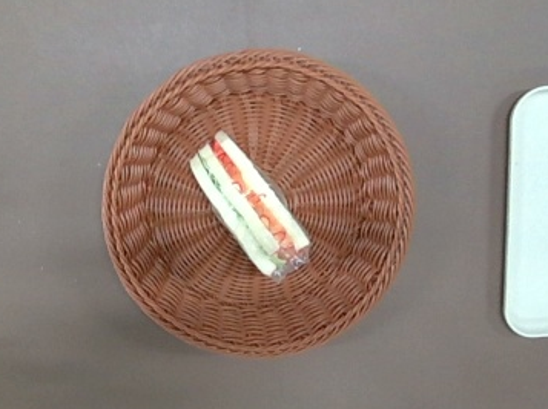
### Before I do anything, I need to know how wide the basket at (304,120) is. Measure in cm. Round it.
Roughly 29 centimetres.

### how far away is the basket at (304,120) from the camera in this shot
Measure in cm. Round it.
The basket at (304,120) sits about 58 centimetres away.

